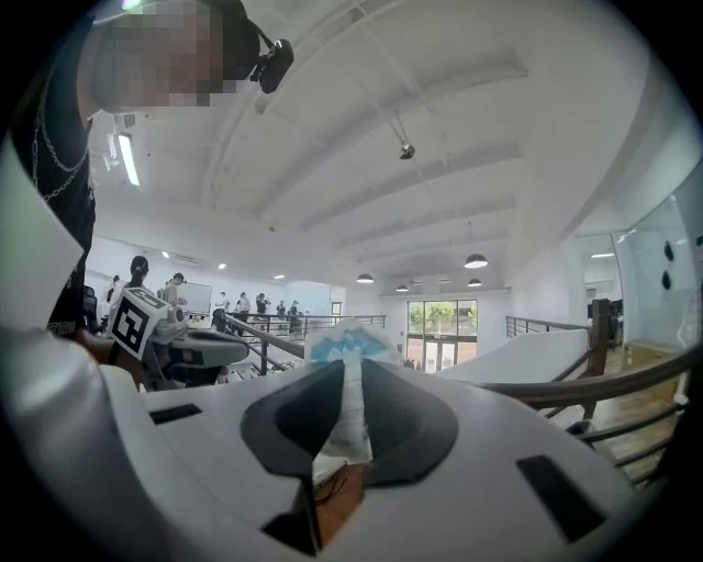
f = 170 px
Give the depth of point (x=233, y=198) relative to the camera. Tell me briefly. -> I'd say 3.38 meters.
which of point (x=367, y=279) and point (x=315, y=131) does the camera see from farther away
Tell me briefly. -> It would be point (x=367, y=279).
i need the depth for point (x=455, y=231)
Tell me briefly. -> Roughly 4.59 meters.
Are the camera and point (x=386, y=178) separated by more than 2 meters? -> Yes
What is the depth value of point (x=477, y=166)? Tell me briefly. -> Estimated at 2.23 meters.
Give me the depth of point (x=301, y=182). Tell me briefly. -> Looks like 2.89 meters.
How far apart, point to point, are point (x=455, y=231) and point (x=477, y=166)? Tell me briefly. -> Just about 2.59 meters.
